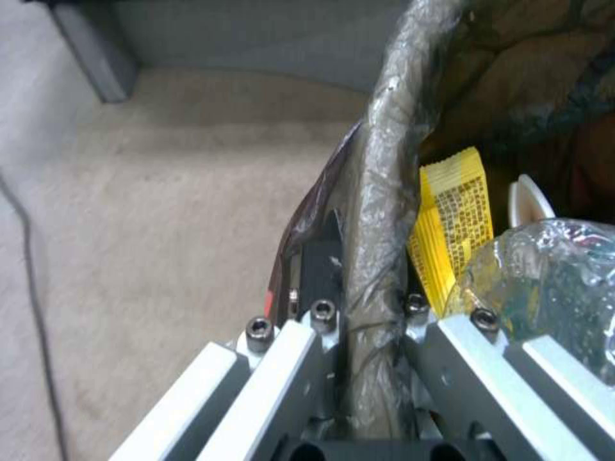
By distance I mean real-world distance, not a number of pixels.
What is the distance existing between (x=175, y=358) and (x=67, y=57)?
64.3cm

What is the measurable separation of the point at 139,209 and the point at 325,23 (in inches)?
15.01

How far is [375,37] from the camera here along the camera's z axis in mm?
513

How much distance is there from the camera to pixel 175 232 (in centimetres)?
47.7

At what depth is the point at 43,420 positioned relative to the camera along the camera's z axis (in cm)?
36.8

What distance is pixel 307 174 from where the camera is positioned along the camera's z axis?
0.51 metres

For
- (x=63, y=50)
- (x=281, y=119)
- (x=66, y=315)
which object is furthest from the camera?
(x=63, y=50)

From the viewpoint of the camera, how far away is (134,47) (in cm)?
63.4

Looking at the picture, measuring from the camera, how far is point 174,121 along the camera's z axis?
589 millimetres

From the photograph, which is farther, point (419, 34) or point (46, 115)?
point (46, 115)

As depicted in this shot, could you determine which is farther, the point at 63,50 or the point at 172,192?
the point at 63,50

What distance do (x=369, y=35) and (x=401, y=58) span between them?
1.495ft

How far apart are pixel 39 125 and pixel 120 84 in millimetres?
169

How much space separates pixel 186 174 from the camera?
1.732 ft

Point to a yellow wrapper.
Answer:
(451, 218)

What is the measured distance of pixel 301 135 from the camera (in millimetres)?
548

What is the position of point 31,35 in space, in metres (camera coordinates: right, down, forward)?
(-0.665, -0.361, 0.748)

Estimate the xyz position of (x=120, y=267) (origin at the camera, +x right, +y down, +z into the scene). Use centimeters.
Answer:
(-27.1, 3.8, 45.4)
